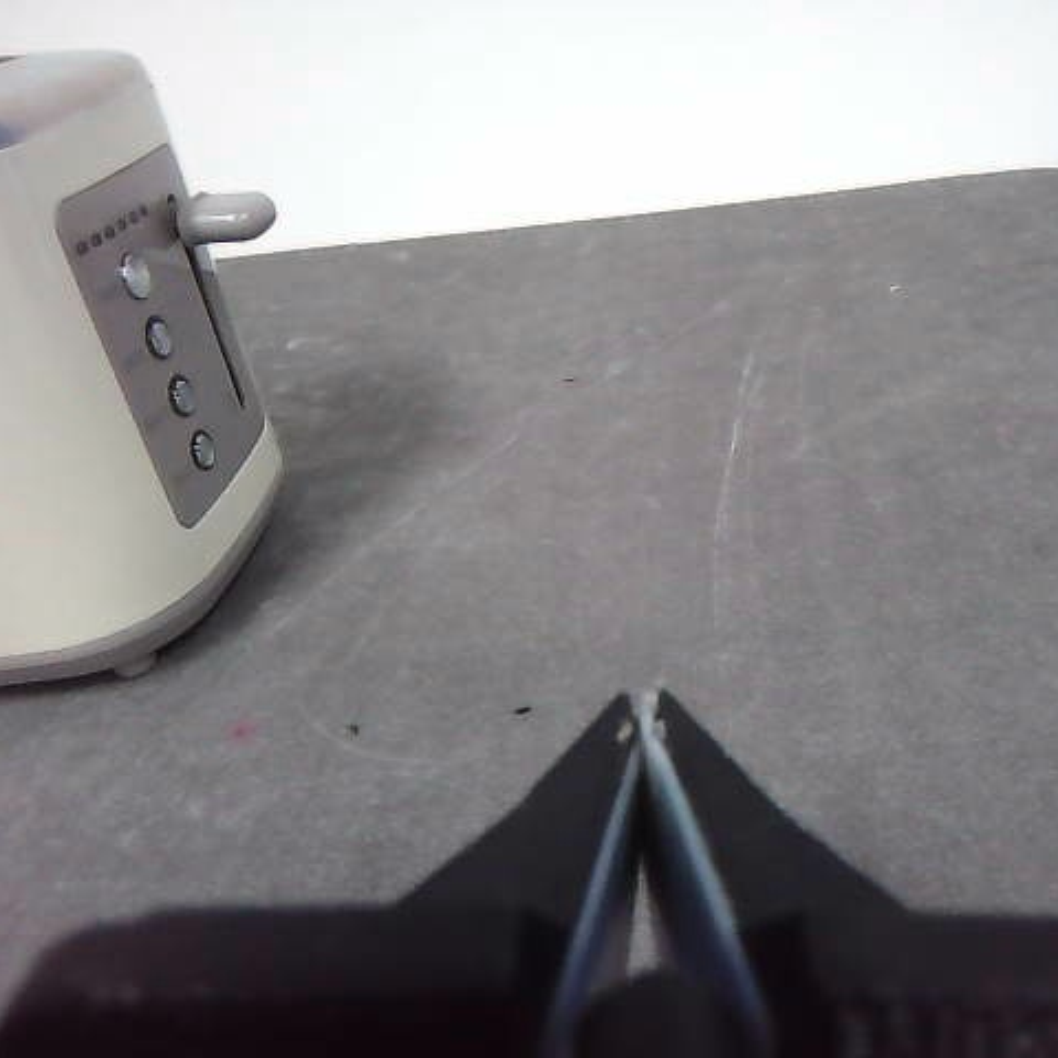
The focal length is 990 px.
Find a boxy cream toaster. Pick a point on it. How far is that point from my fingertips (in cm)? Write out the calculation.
Where the fingertips would meet: at (651, 764), depth ≈ 12.3 cm
Boxy cream toaster: at (104, 463), depth ≈ 30.4 cm
Forward = object depth - fingertip depth = 30.4 - 12.3 = 18.1 cm
Right of the fingertips ≈ -16.5 cm
Down from the fingertips ≈ -4.9 cm
Distance = sqrt(forward^2 + right^2 + down^2) = sqrt(18.1^2 + (-16.5)^2 + (-4.9)^2) = 25.0 cm
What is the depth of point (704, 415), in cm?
46.1
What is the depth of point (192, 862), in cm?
27.2
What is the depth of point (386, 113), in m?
0.691
